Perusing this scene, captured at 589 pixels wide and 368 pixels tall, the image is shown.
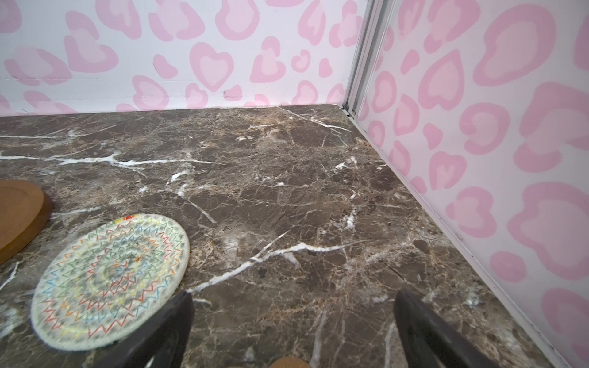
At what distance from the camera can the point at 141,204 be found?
22.5 cm

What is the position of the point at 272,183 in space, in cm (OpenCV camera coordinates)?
(-2.6, 0.1, 26.4)

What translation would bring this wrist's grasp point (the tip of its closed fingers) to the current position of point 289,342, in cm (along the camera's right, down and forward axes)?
(-0.1, 6.1, 6.1)

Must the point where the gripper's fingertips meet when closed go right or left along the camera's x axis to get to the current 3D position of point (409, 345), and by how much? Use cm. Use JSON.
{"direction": "right", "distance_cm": 4.8}

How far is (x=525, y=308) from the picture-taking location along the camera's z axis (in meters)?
0.231

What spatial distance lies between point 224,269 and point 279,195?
0.322 ft

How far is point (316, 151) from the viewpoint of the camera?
320 mm

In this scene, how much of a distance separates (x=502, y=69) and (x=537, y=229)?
169 millimetres

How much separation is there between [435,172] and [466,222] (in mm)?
78

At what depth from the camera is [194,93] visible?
1.297 feet

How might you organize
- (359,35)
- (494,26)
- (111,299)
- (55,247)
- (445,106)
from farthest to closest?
(359,35) > (445,106) > (494,26) > (55,247) > (111,299)

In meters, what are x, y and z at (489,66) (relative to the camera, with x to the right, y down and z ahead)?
(0.233, -0.130, 0.245)

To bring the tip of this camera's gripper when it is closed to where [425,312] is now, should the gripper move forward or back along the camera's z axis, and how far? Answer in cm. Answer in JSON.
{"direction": "back", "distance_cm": 1.9}

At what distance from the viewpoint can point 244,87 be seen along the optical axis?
1.351 ft

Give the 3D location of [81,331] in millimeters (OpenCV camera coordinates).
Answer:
(-148, 97, 145)

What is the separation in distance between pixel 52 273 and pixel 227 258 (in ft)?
0.444

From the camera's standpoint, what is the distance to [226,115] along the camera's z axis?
0.370 m

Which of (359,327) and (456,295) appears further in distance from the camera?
(456,295)

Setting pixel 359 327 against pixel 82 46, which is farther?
pixel 82 46

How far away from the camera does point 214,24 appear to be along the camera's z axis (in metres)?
0.338

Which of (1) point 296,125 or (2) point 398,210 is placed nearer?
(2) point 398,210

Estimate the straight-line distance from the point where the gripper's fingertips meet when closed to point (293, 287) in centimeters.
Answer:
9.5

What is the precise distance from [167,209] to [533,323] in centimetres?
39.6

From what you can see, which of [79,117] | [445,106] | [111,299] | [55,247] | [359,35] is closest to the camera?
[111,299]

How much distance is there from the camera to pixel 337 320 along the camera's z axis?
0.553 feet

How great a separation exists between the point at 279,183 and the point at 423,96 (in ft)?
0.878

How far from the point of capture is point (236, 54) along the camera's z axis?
37.3cm
